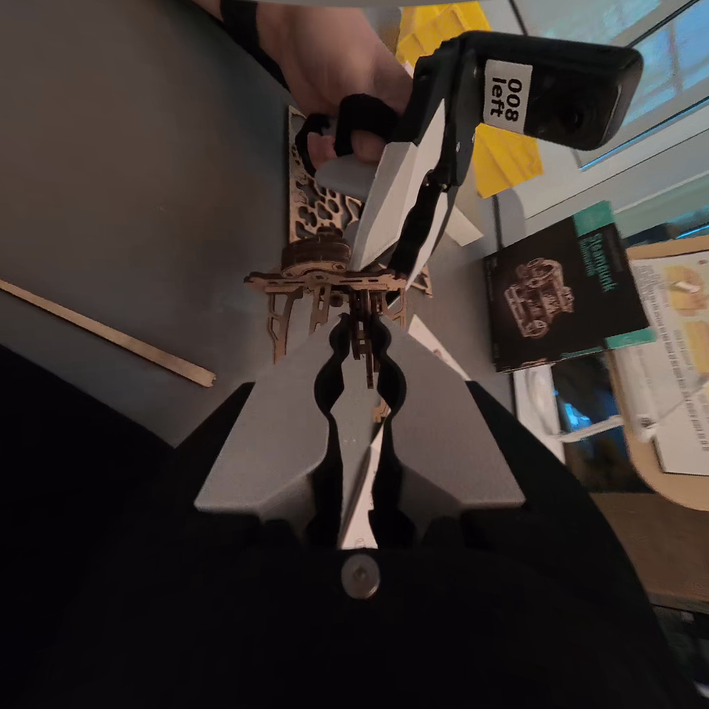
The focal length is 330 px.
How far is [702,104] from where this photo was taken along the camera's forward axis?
7.637ft

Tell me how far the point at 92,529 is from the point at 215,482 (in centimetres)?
9.2

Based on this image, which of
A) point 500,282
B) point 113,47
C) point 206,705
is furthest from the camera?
point 500,282

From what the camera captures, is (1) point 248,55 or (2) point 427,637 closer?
(2) point 427,637

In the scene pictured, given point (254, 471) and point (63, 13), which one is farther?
point (63, 13)

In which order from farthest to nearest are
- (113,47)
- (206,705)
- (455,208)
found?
(455,208)
(113,47)
(206,705)

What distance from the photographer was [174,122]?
204 millimetres

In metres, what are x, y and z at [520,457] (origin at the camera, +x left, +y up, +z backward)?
(-0.037, -0.023, -0.072)

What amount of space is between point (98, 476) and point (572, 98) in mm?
286

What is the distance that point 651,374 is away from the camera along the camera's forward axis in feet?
1.215

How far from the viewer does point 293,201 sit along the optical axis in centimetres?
25.6

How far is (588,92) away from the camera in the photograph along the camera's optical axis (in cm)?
16.5

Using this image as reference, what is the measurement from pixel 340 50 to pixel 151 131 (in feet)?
0.389

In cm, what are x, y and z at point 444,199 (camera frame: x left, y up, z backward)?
(-5.8, 10.1, -20.9)

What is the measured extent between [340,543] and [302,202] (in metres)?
0.249

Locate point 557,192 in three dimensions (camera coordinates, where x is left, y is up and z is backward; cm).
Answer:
(-192.6, 153.7, -302.5)

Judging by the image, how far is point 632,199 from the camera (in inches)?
104.40

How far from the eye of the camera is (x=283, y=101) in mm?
281

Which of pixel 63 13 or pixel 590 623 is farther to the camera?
pixel 63 13

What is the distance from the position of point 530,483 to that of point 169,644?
0.214 feet

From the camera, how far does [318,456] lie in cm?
7.4

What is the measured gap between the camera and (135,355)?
0.531 ft

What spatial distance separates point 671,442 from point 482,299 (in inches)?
10.51
